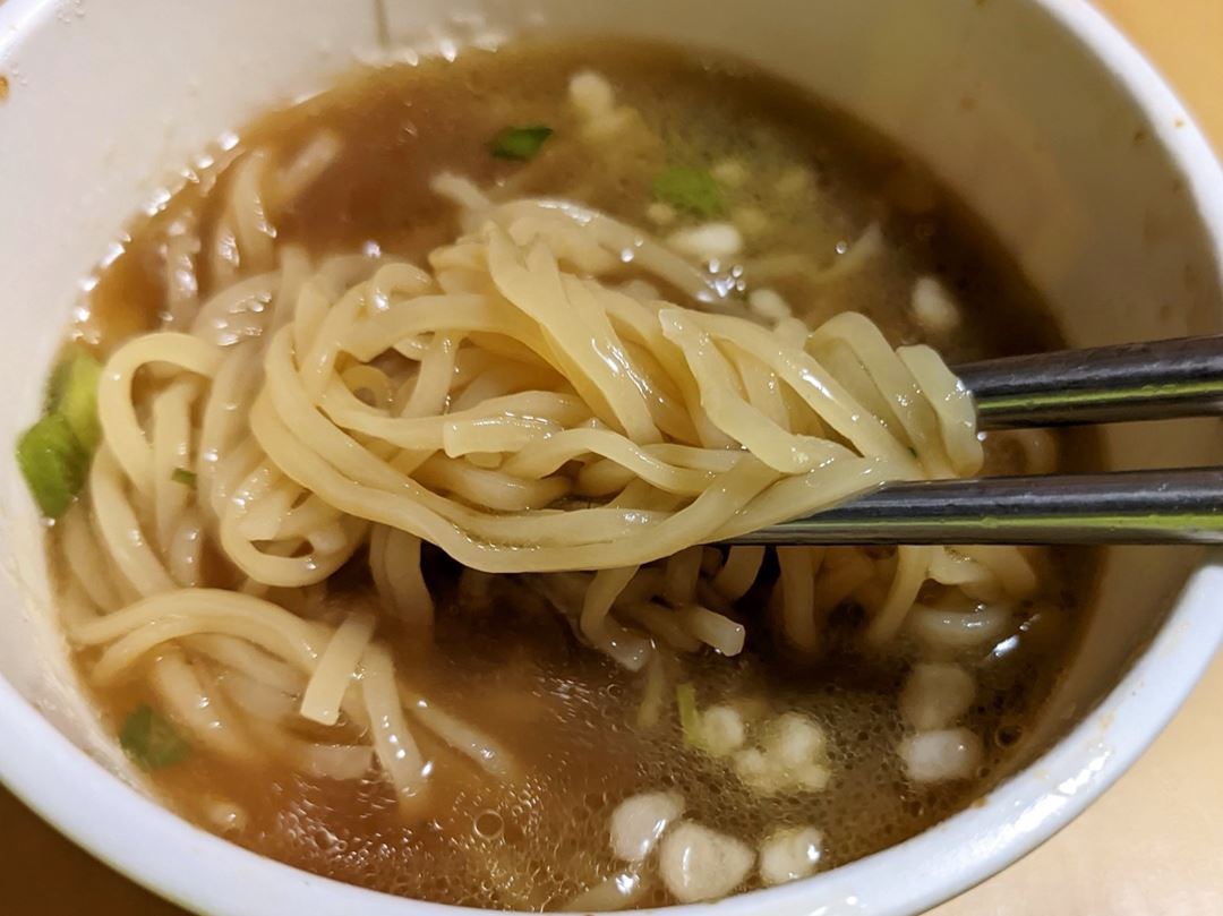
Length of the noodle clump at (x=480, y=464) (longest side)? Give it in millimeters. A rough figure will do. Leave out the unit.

74

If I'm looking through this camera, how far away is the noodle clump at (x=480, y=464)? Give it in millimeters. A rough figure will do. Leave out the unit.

139

